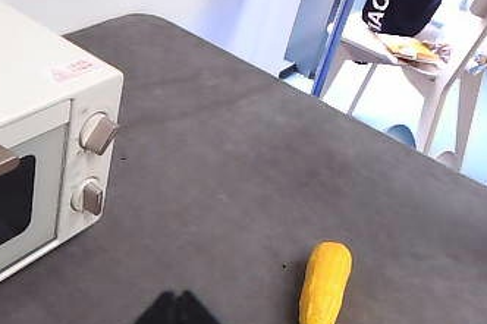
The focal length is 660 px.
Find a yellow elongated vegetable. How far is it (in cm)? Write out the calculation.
Pixel: (332, 260)
Opposite edges: (303, 285), (343, 296)
Span in pixels = √((343 - 303)² + (296 - 285)²) = 41 px
True span ≈ 4.0 cm
Distance from the camera = focal length · true span / span in pixels = 660 · 4.0 / 41 = 64.4 cm
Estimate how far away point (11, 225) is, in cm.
59.2
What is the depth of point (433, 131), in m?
2.085
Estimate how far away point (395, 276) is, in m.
0.762
